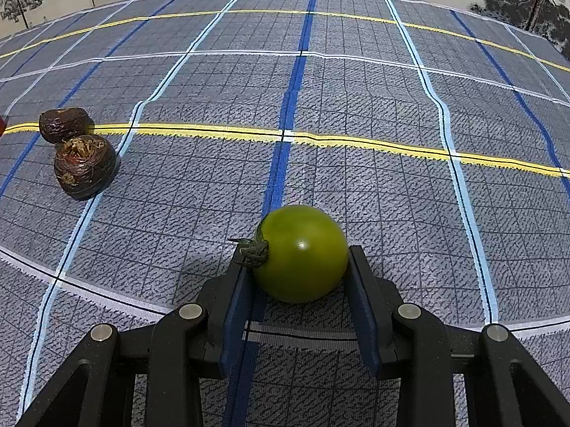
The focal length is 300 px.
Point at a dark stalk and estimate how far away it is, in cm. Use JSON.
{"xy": [257, 251], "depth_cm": 10.0}
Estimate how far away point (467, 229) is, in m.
0.136
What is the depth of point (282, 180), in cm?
15.5
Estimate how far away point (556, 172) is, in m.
0.162
